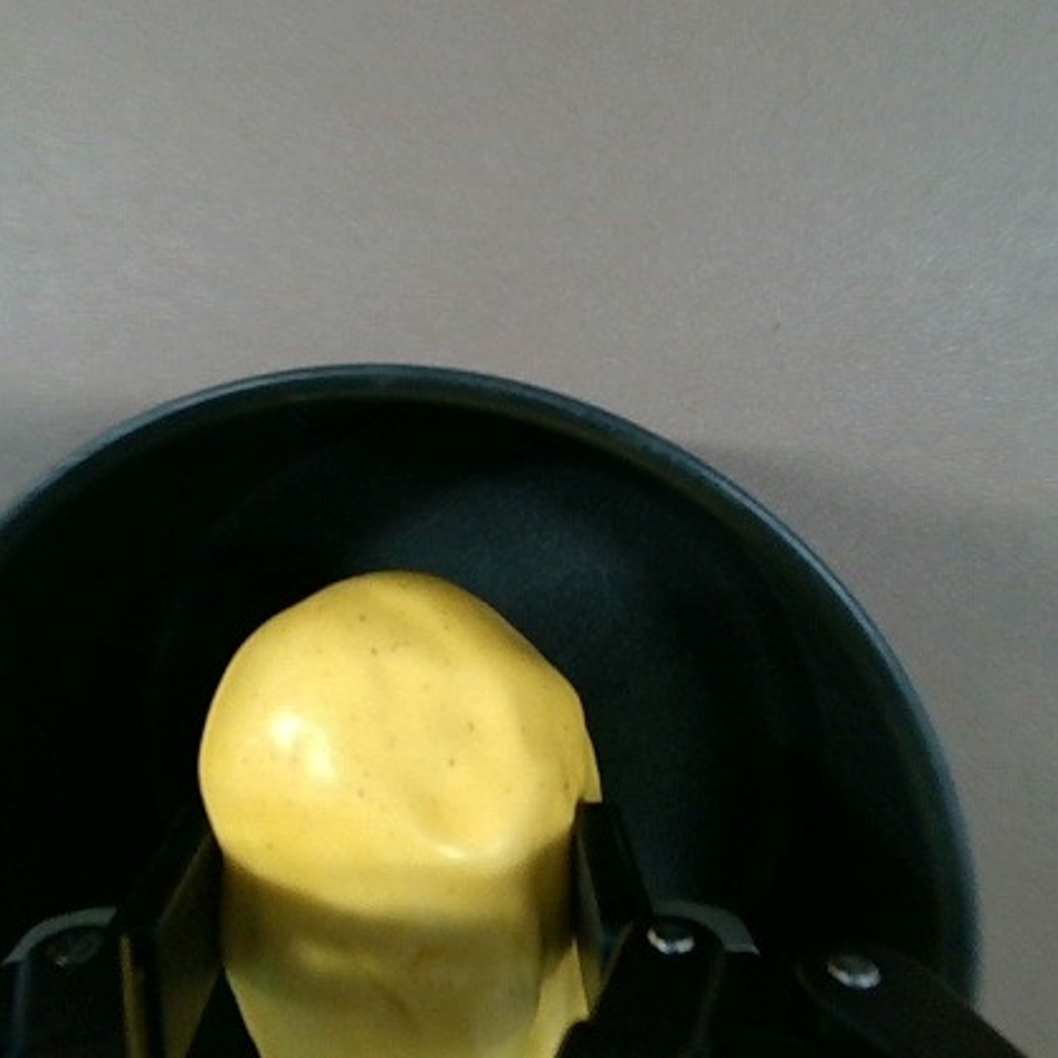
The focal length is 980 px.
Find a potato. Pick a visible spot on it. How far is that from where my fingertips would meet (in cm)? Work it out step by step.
Where the fingertips would meet: pixel (399, 851), depth ≈ 16.4 cm
Potato: pixel (396, 823), depth ≈ 13.1 cm
Forward = object depth − fingertip depth = 13.1 − 16.4 = -3.3 cm
Right of the fingertips ≈ 0.2 cm
Down from the fingertips ≈ -1.6 cm
Straight-line distance = √(forward² + right² + down²) = √((-3.3)² + 0.2² + (-1.6)²) = 3.7 cm
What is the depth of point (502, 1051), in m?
0.134
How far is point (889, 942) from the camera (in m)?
0.149
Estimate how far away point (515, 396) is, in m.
0.133
